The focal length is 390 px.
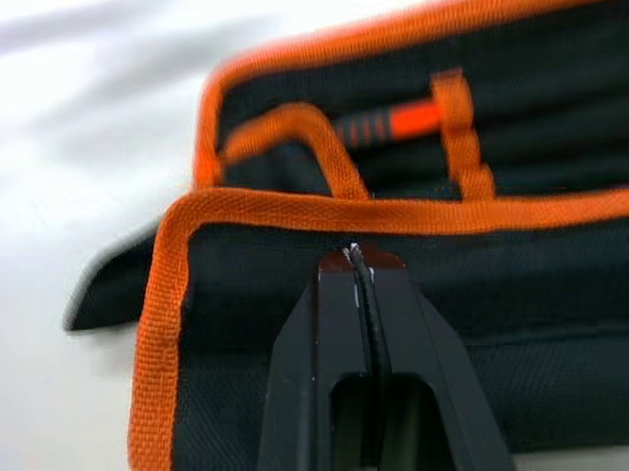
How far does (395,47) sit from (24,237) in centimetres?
14.5

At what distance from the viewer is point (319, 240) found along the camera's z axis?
10.8cm

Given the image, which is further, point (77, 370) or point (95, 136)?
point (95, 136)

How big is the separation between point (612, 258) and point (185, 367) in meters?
0.108

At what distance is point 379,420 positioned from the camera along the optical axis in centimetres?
6.1

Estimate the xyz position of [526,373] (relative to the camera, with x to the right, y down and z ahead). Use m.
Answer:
(0.048, 0.032, 0.087)

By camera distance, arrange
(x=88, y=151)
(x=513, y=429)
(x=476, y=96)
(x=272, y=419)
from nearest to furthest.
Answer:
(x=272, y=419), (x=513, y=429), (x=476, y=96), (x=88, y=151)

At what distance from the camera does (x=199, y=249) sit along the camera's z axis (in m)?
0.100

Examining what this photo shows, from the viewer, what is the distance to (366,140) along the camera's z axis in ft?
0.404

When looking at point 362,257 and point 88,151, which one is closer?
point 362,257

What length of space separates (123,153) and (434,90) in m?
0.123

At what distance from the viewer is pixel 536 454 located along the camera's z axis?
0.083 meters

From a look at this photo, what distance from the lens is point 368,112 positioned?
0.128 meters

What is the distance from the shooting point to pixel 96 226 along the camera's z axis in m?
0.134

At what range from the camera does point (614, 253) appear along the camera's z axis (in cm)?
9.6

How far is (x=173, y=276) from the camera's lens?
9.7 centimetres

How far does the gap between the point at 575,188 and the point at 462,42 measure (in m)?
0.060

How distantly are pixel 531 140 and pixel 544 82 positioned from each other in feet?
0.068

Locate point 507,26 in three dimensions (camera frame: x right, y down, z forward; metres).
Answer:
(0.063, -0.068, 0.127)

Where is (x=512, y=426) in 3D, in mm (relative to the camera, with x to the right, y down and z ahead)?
(43, 43, 84)

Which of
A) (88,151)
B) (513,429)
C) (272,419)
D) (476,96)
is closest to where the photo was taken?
(272,419)

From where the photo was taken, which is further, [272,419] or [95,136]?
[95,136]
